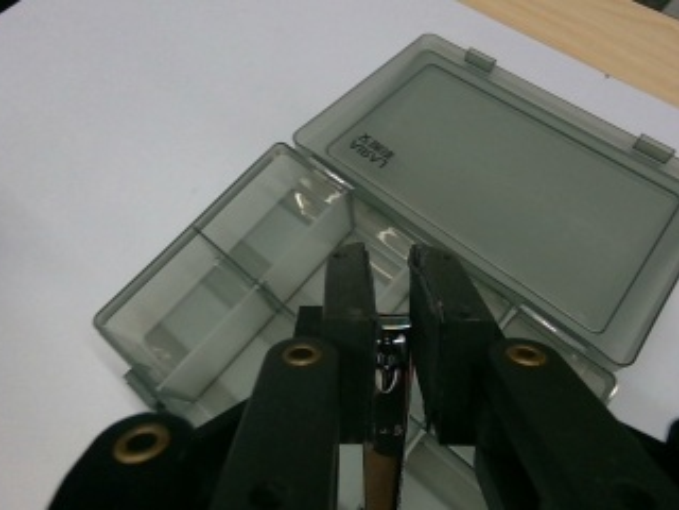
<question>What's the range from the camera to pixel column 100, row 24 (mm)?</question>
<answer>359 mm</answer>
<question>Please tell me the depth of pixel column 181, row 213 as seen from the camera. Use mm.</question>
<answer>283 mm</answer>
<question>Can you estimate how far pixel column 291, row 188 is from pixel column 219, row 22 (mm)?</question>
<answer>163 mm</answer>
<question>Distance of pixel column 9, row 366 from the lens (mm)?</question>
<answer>255 mm</answer>
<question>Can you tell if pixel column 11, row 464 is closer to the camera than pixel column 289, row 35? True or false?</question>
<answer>True</answer>
